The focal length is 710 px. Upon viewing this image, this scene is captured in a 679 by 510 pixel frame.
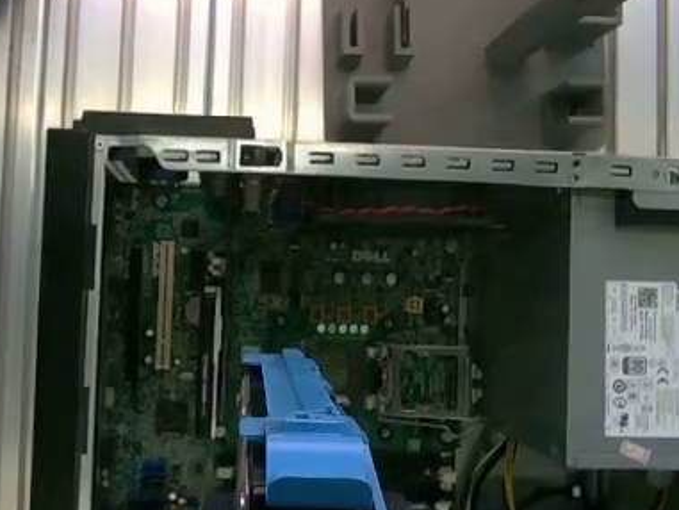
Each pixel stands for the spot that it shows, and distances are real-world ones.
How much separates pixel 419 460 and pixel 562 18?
0.298m

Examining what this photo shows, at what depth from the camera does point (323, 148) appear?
33.7cm

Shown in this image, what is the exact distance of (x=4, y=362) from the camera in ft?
1.546

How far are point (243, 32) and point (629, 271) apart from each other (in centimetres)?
30.6

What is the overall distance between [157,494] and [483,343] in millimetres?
240

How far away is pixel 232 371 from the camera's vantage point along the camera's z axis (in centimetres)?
47.6

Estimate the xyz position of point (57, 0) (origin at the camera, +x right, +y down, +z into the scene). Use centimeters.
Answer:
(-20.3, -18.4, 49.0)

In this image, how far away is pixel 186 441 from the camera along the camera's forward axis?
47.1 centimetres

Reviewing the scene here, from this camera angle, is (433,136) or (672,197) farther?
(433,136)

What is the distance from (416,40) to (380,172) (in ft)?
0.718

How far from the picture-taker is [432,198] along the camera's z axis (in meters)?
0.355

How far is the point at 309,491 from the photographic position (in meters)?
0.122

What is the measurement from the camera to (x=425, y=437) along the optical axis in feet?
1.635

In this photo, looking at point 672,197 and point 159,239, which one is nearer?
point 672,197

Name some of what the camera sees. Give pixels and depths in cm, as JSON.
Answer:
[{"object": "grey power supply", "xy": [642, 334], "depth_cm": 37.4}]

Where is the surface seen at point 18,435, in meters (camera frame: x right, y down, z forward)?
(-0.223, 0.126, 0.468)

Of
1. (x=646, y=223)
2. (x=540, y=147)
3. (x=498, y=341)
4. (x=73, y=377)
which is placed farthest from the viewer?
(x=540, y=147)

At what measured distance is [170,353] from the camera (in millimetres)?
460
